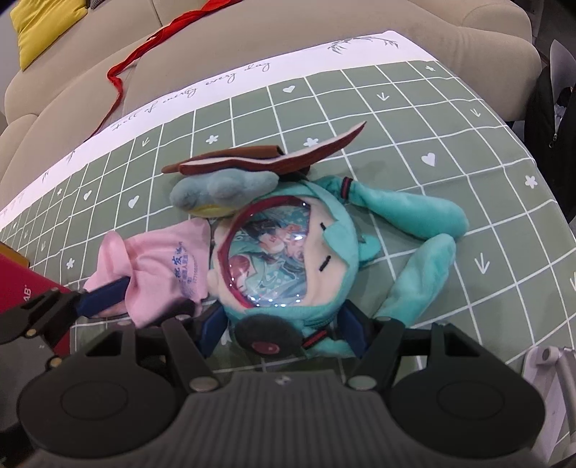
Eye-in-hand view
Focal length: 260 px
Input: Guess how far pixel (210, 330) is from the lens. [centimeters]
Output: 10.7 cm
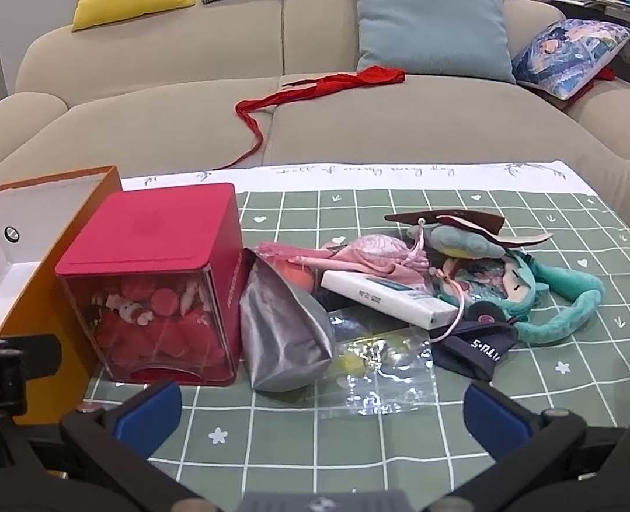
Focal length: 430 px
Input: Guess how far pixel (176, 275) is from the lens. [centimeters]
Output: 27.8 cm
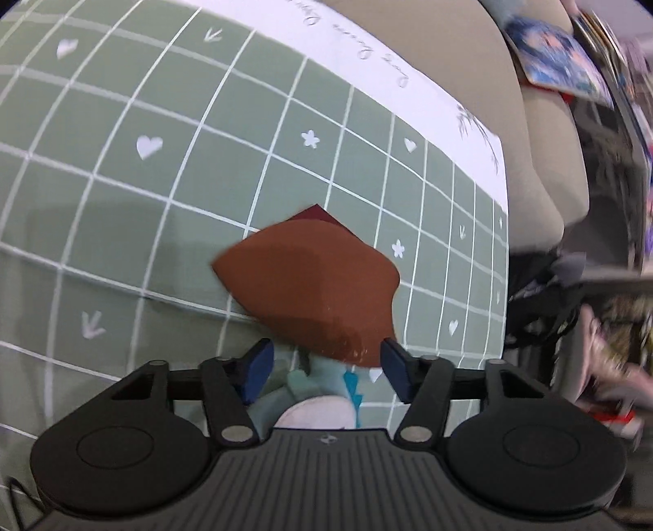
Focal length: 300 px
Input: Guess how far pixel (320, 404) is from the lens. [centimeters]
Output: 14.5 cm
